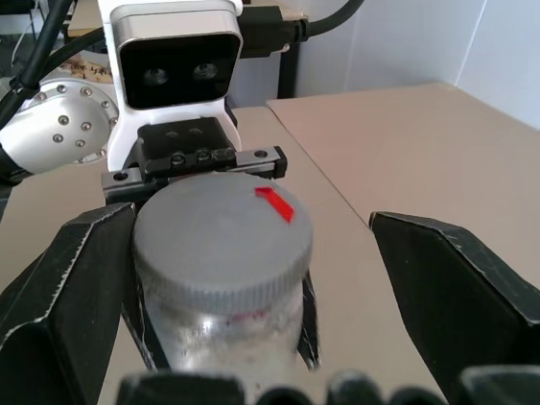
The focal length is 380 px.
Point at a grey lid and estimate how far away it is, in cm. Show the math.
Position in the image: (217, 250)
Endpoints: (134, 243), (311, 243)
Apparent span = 311 − 134 = 177 px
Actual span ≈ 4.3 cm
Distance from the camera = focal length × actual span / apparent span = 380 × 4.3 / 177 = 9.2 cm
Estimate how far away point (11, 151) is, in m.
0.203
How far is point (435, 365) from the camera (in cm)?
7.6
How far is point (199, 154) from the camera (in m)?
0.142
